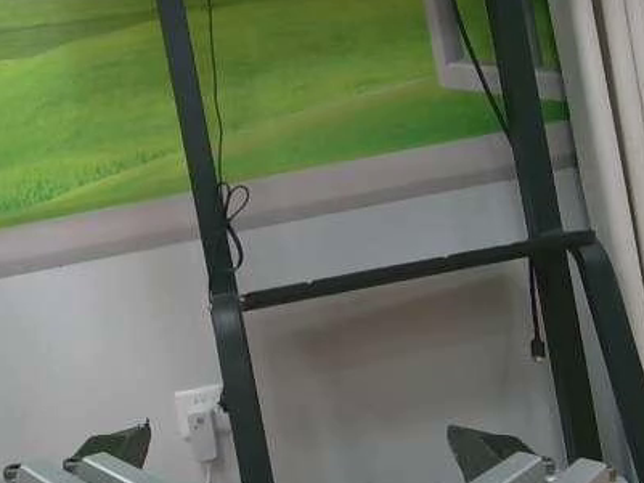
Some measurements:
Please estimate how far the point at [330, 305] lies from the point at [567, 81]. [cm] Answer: 54.1
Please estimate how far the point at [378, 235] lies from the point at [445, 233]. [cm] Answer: 11.9
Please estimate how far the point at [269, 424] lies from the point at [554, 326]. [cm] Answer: 50.3
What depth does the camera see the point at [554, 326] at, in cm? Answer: 102.4
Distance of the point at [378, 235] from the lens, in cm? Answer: 112.0
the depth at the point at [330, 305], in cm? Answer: 110.1
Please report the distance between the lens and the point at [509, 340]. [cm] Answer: 113.4
